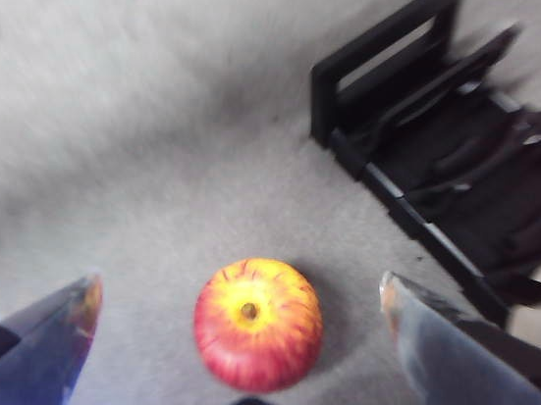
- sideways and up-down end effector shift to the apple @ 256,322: 0.01 m right, 0.06 m down.
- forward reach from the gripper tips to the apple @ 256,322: 0.07 m.
